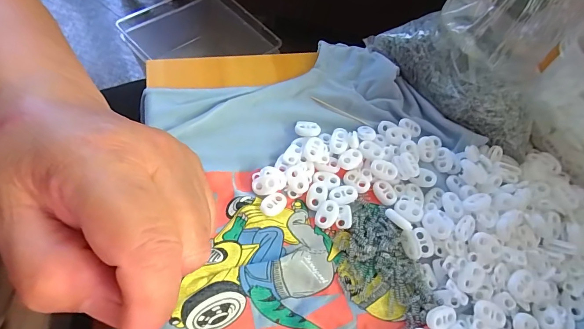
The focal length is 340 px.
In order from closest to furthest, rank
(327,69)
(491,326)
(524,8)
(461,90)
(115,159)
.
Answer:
(115,159) → (491,326) → (524,8) → (461,90) → (327,69)

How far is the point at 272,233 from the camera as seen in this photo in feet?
0.810

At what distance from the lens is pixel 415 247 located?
0.831 feet

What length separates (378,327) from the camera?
0.230 meters

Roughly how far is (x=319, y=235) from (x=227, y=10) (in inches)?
35.89

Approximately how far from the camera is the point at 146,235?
100mm

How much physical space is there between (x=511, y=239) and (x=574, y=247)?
0.159 feet

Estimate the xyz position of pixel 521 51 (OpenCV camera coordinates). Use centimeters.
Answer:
(18.2, -8.9, 26.6)

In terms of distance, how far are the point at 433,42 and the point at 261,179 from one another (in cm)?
20.3

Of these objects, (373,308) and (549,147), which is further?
(549,147)

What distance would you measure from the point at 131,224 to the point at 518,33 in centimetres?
29.8

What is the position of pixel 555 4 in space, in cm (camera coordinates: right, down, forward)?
(19.7, -11.9, 25.2)

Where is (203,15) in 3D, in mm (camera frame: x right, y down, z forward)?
(-269, -455, 1029)

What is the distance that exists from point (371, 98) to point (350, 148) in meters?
0.068

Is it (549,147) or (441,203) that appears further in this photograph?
(549,147)

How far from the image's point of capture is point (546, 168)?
0.295 m

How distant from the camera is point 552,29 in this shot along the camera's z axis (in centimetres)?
26.2

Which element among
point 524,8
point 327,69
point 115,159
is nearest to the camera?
point 115,159

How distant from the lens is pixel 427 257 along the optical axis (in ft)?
0.834

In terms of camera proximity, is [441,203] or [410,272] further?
[441,203]

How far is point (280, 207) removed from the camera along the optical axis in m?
0.254

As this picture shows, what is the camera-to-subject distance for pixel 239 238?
0.799ft

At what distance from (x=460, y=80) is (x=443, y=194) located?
0.105m
